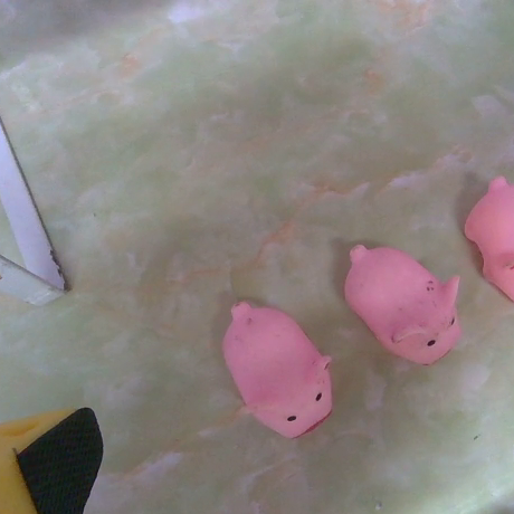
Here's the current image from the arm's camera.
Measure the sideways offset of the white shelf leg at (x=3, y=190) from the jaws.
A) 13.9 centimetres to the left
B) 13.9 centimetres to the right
A)
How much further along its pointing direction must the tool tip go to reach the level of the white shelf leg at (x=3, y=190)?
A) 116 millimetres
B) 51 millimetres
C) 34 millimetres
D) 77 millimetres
A)
